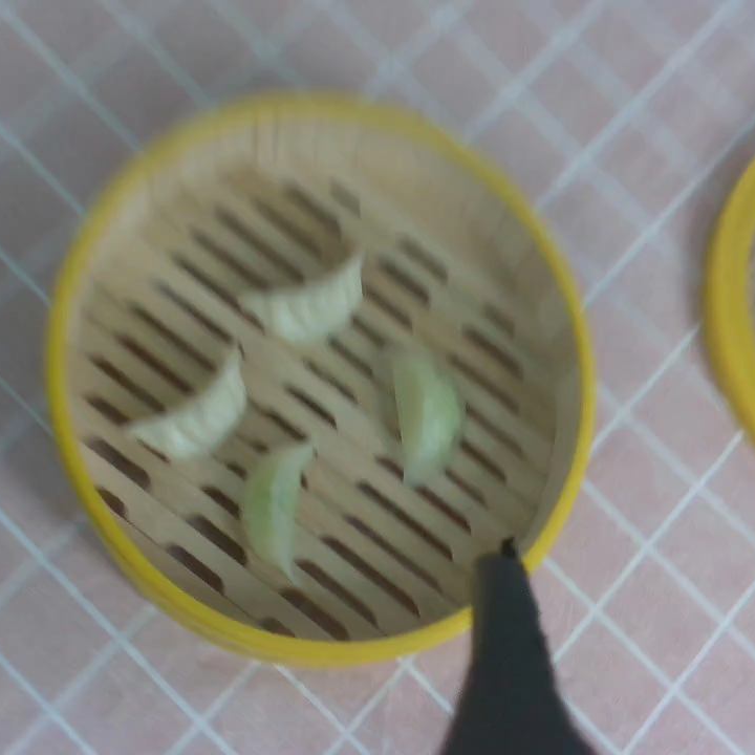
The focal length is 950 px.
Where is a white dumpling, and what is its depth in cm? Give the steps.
Location: (308, 310)
Edges: (262, 324), (361, 287)
Apparent size = √((361 - 262)² + (324 - 287)²) = 106 px
Real size ≈ 4.2 cm
Depth = focal length · real size / apparent size = 950 · 4.2 / 106 = 37.6 cm
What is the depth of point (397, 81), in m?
0.424
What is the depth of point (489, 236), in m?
0.384
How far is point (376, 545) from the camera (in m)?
0.374
